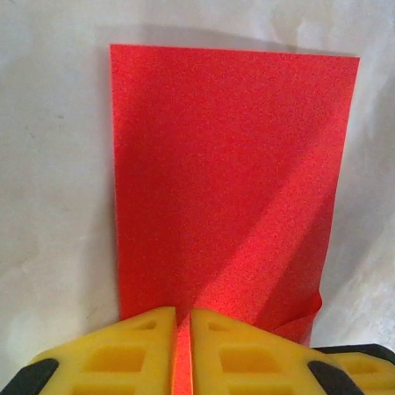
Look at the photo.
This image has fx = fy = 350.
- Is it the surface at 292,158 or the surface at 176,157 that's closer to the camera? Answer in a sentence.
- Between the surface at 292,158 and the surface at 176,157, the lens is nearest to the surface at 176,157.
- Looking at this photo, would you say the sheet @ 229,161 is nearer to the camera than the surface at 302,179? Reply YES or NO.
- YES
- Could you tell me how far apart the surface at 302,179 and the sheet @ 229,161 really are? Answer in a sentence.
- distance from the surface at 302,179 to the sheet @ 229,161 is roughly 0.039 m
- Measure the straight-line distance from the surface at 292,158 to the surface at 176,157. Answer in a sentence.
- Between the surface at 292,158 and the surface at 176,157, the distance is 0.048 m.
